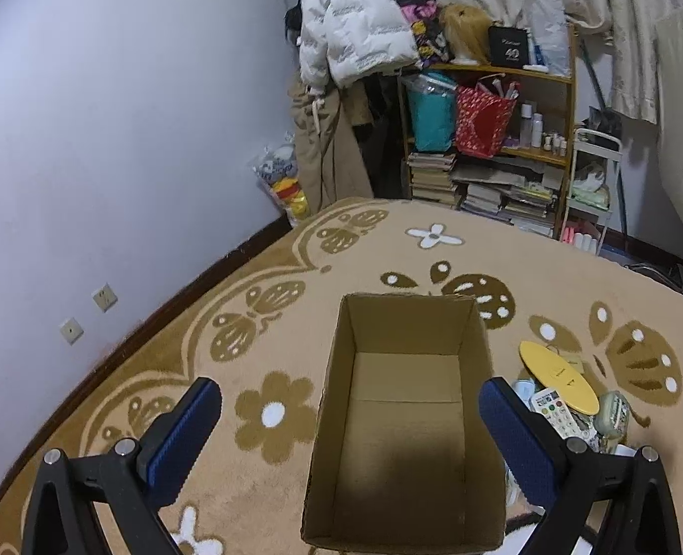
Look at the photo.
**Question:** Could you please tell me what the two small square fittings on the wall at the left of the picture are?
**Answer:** Wall outlets

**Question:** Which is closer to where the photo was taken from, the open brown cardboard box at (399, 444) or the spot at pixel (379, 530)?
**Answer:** The spot at pixel (379, 530).

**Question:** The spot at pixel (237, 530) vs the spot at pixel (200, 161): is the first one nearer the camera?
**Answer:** Yes.

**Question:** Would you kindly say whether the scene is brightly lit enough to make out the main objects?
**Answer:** Yes, well enough lit

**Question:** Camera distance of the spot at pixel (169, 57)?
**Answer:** 82.3cm.

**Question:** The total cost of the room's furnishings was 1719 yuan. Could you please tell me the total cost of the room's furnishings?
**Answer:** The total cost of the room's furnishings was 1719 yuan.

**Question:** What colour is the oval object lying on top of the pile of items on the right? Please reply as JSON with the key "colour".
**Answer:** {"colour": "yellow"}

